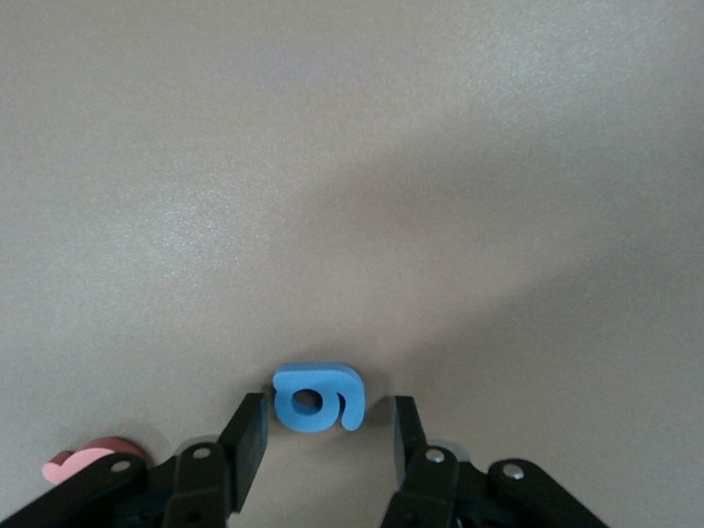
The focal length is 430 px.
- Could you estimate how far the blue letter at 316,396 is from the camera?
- The estimated depth of the blue letter at 316,396 from the camera is 158 millimeters.
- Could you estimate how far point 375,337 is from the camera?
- The estimated depth of point 375,337 from the camera is 157 millimeters.
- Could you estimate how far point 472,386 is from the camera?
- The estimated depth of point 472,386 from the camera is 159 millimeters.
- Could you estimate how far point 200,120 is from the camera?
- The estimated depth of point 200,120 from the camera is 148 millimeters.
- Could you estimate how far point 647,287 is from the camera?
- The estimated depth of point 647,287 from the camera is 153 millimeters.
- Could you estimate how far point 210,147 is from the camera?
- The estimated depth of point 210,147 from the camera is 149 millimeters.
